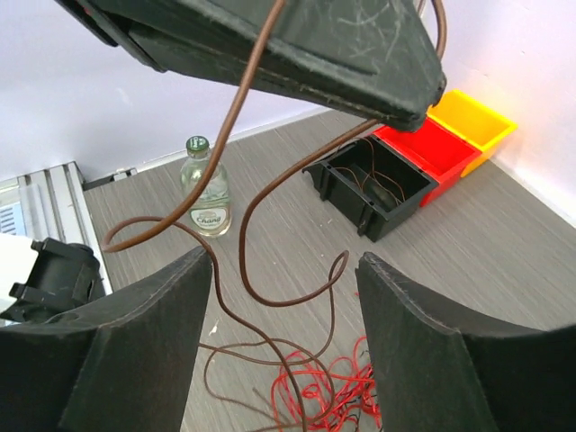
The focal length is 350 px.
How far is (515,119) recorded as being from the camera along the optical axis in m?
0.651

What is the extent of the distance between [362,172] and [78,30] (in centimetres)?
48.4

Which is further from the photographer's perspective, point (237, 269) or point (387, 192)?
point (387, 192)

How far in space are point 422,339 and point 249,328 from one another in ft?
1.333

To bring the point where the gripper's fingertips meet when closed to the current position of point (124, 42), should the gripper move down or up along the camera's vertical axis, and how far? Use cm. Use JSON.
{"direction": "up", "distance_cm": 6.5}

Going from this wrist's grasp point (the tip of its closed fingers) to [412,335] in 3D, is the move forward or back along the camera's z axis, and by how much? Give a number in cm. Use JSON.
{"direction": "back", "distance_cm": 6.5}

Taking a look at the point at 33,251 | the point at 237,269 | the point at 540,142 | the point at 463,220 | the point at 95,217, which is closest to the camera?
the point at 33,251

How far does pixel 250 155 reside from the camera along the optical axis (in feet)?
2.145

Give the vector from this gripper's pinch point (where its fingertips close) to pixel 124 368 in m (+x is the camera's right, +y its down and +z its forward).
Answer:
(-0.031, 0.014, -0.077)

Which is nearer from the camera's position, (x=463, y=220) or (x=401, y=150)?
(x=463, y=220)

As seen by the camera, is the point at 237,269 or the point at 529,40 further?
the point at 529,40

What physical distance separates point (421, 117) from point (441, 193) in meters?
0.593

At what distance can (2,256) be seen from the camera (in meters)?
0.312

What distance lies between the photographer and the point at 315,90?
78 millimetres

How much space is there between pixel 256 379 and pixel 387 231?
290 millimetres

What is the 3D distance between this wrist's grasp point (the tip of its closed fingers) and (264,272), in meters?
0.367

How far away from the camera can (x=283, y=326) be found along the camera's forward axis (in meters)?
0.462

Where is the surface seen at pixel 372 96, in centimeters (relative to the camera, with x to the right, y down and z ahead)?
(1.7, -2.4, 7.1)

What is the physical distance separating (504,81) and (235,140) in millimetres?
512

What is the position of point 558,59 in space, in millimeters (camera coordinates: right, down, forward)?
(431, -249, 558)

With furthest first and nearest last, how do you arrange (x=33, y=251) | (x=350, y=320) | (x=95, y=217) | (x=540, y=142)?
(x=540, y=142) → (x=95, y=217) → (x=350, y=320) → (x=33, y=251)

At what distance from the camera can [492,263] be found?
0.541 meters

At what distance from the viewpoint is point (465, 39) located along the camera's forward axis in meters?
0.679

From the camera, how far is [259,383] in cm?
41.8

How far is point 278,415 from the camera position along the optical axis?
15.73 inches

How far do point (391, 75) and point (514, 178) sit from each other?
71.8cm

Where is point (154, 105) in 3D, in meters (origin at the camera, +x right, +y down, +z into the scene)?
(-0.237, -0.193, 0.617)
